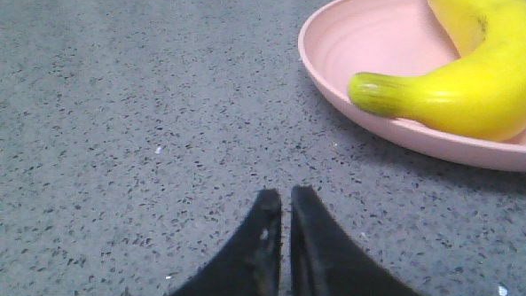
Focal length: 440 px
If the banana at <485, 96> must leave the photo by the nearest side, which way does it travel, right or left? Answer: Right.
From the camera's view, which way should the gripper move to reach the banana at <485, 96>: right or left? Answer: Right.
